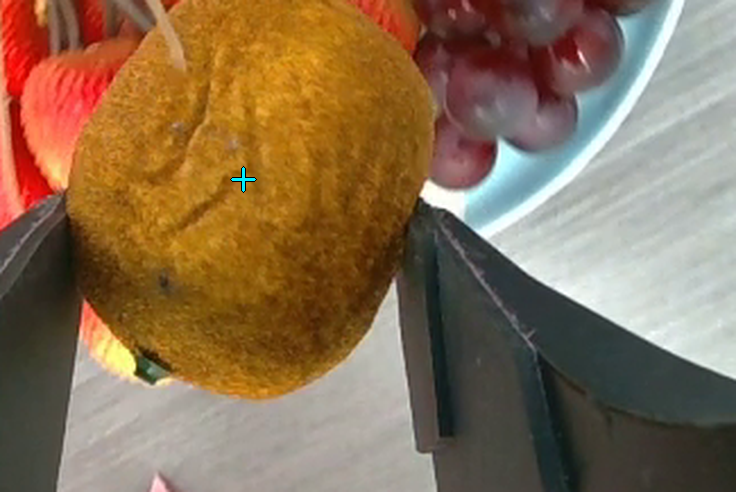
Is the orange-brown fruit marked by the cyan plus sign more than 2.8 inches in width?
No
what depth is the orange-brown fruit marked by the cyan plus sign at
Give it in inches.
4.9 inches, roughly.
